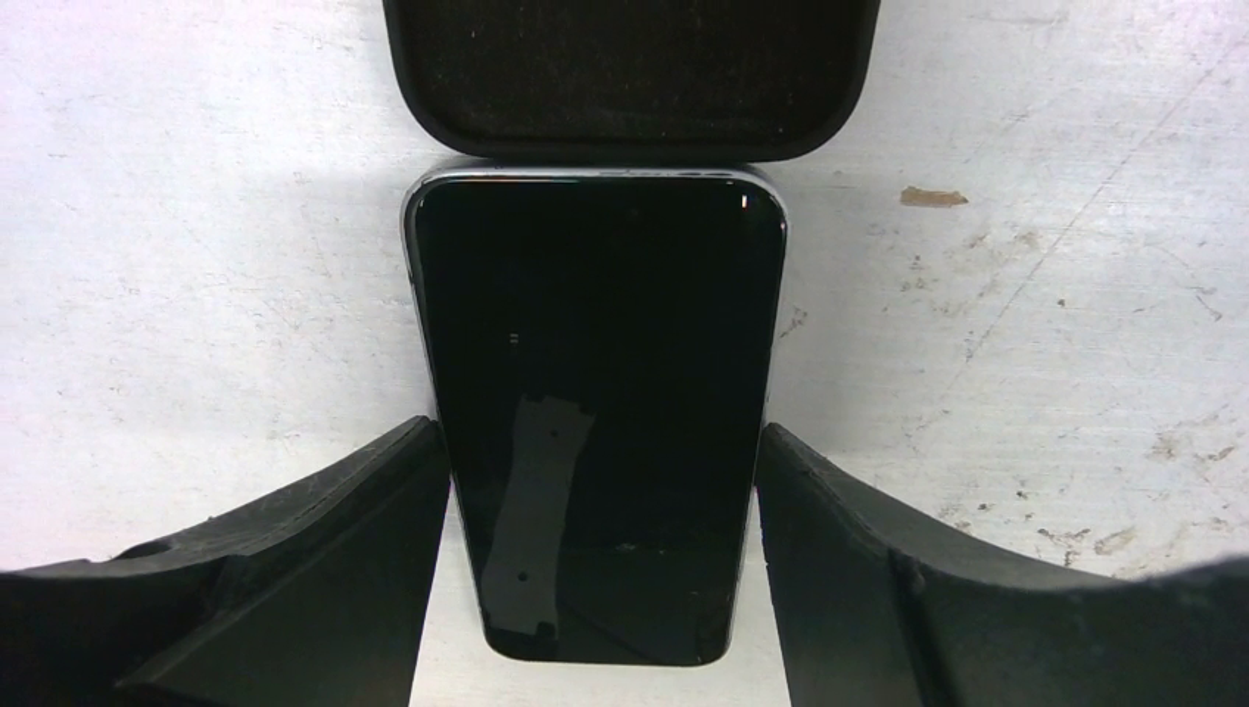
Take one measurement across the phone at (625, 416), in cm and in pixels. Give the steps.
True span ≈ 7.1 cm
Edges: (438, 414), (762, 418)
Apparent span = sqrt((762 - 438)^2 + (418 - 414)^2) = 324 px
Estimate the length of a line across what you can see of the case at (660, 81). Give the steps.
True span ≈ 7.8 cm
Edges: (398, 81), (862, 81)
Apparent span = 862 - 398 = 464 px
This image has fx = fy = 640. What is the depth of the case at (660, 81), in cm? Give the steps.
Distance = focal length * true span / apparent span = 640 * 7.8 / 464 = 10.8 cm
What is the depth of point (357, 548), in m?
0.097
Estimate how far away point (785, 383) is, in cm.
14.3
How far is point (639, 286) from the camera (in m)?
0.121
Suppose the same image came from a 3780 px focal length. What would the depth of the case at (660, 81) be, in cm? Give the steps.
Distance = focal length * true span / apparent span = 3780 * 7.8 / 464 = 63.5 cm
